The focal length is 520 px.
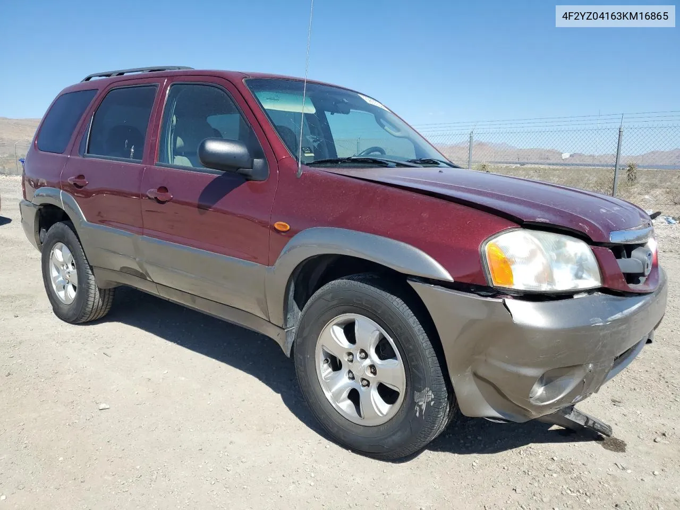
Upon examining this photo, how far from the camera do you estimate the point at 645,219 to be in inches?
107

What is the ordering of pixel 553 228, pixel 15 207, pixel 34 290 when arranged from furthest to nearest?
1. pixel 15 207
2. pixel 34 290
3. pixel 553 228

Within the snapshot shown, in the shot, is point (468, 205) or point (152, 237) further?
point (152, 237)

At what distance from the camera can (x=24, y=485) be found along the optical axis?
7.66 feet

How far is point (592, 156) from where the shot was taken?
14.8 metres

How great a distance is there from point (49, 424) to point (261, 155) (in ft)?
6.13

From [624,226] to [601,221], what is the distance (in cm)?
19

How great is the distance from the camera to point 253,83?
3.19m

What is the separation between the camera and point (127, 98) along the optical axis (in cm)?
385

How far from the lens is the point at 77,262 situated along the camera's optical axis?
163 inches

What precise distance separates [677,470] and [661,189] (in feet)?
47.7

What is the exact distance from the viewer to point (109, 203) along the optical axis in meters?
3.72

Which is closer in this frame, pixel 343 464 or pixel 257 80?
pixel 343 464

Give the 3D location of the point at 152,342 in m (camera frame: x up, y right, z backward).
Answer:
(-0.68, -1.45, -4.02)

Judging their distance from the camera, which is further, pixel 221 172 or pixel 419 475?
pixel 221 172

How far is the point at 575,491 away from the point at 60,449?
2475mm

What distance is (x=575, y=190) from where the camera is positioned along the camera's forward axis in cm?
291

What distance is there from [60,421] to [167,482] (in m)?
0.91

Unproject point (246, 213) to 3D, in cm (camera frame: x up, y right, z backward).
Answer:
(23, -51, -287)

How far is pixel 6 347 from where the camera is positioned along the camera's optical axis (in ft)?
12.6

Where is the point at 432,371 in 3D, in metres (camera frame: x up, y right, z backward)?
(-0.50, 0.40, -2.25)

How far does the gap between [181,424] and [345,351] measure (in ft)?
3.44

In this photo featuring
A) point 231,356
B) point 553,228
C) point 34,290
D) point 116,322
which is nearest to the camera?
point 553,228
